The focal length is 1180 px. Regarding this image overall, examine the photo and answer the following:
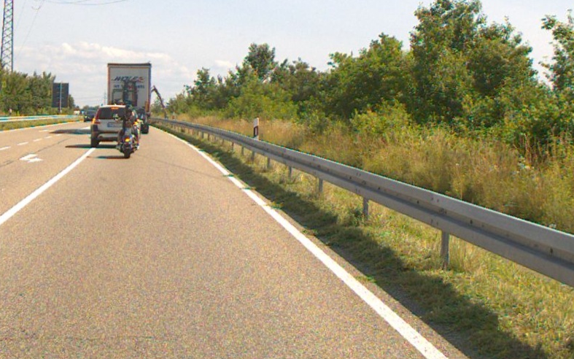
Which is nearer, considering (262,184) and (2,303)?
(2,303)

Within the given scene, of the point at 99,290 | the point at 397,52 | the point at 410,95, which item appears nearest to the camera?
the point at 99,290

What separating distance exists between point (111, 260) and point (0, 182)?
11.4 meters

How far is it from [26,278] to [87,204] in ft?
24.7

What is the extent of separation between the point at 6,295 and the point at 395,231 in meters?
5.53

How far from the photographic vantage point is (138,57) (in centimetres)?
6867

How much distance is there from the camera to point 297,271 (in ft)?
35.7

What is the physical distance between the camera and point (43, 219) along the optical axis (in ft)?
49.4

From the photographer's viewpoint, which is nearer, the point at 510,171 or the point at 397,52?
the point at 510,171

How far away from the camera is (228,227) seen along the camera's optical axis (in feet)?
48.3

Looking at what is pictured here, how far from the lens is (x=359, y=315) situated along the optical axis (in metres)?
8.76

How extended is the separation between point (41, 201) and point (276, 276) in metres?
8.39

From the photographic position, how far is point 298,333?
26.3 ft

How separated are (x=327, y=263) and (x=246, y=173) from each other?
14.8m

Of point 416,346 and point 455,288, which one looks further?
point 455,288

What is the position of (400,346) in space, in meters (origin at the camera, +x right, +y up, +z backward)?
(0.71, -1.01, -7.64)

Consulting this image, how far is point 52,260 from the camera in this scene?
11.3m

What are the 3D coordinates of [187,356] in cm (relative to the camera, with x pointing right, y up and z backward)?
(-60, -101, -712)

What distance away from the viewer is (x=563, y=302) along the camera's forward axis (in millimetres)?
9092

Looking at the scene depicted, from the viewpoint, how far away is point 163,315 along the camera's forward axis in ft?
28.1

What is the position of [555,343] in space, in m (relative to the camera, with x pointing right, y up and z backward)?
(1.64, -0.95, -7.50)

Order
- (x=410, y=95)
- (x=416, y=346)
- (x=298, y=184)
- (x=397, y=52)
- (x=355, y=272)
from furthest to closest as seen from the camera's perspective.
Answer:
(x=397, y=52) > (x=410, y=95) > (x=298, y=184) > (x=355, y=272) > (x=416, y=346)

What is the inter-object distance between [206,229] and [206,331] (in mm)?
6541
